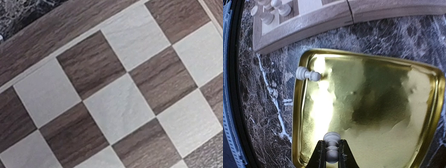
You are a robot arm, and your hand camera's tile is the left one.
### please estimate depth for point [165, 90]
16.7 centimetres

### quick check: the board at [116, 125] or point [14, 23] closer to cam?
the board at [116, 125]

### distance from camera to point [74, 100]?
16.6 centimetres

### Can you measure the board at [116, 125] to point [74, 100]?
2.8 centimetres

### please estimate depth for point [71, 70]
16.7 centimetres

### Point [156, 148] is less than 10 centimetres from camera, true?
no

